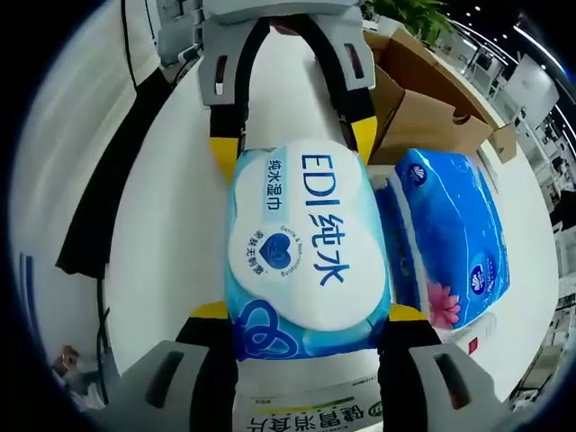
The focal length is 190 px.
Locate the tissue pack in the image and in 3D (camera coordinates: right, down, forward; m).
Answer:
(445, 238), at (0.094, 0.013, 0.098)

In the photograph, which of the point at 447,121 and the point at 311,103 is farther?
the point at 311,103

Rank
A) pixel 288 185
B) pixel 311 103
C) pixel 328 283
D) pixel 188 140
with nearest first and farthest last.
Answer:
pixel 328 283 < pixel 288 185 < pixel 188 140 < pixel 311 103

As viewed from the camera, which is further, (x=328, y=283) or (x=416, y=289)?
(x=416, y=289)

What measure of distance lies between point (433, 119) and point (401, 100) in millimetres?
42

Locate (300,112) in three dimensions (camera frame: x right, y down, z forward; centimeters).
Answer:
(-0.3, -13.3, 21.1)

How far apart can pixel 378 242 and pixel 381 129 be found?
103 millimetres

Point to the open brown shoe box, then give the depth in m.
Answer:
[423,99], 0.099 m

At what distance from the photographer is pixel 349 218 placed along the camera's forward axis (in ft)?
0.307

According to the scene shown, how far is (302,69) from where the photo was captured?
0.265 metres

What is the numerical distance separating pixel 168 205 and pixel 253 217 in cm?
12.6

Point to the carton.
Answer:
(306, 409)

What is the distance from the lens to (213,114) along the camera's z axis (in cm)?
9.7

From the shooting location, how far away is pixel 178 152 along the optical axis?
180mm

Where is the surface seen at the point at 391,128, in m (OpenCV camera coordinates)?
(0.072, -0.074, 0.130)

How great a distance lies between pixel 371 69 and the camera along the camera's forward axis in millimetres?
91

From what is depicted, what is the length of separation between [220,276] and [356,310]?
109 millimetres

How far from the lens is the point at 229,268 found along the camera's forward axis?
0.084 metres

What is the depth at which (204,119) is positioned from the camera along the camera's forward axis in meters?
0.203

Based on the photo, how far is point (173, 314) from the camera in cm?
12.0
